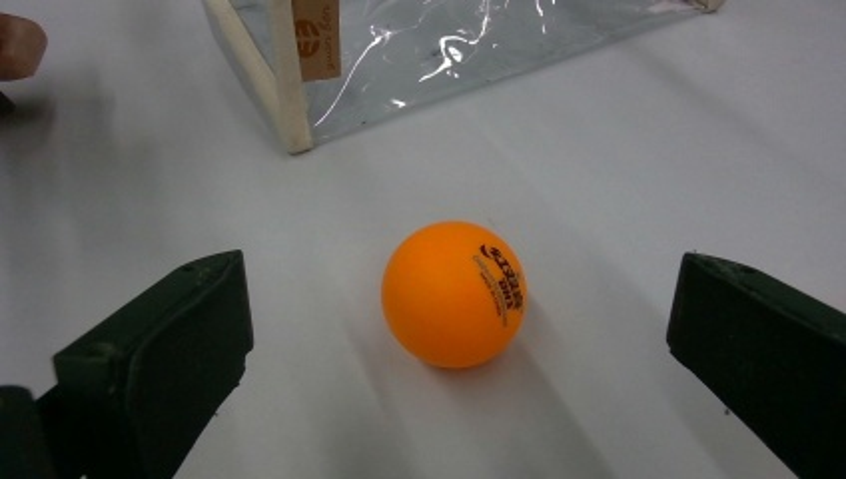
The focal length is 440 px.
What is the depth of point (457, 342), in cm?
10.8
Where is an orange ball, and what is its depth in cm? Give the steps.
Location: (453, 282)
Edge pixels: (453, 222), (453, 366)
Size in the image = 366 - 222 = 144 px
Actual size ≈ 3.7 cm
Distance from the camera = focal length · actual size / size in the image = 440 · 3.7 / 144 = 11.3 cm
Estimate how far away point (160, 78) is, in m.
0.211
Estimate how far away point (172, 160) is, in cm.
17.9
